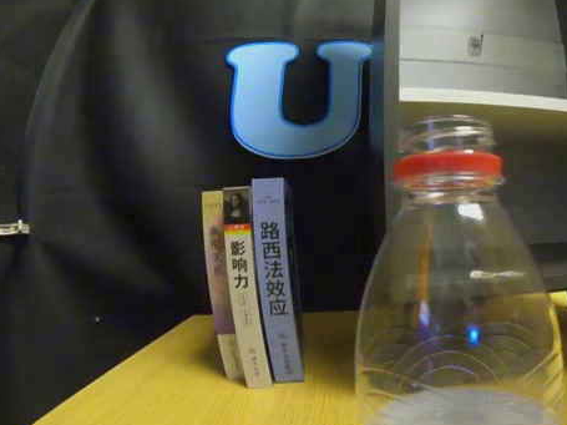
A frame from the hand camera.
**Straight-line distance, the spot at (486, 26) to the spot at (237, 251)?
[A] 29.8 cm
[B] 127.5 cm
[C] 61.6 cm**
[C] 61.6 cm

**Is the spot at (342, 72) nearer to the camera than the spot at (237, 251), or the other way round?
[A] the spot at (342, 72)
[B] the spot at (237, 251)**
[B] the spot at (237, 251)

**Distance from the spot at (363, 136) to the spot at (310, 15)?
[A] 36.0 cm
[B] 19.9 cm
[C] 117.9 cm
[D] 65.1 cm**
[A] 36.0 cm

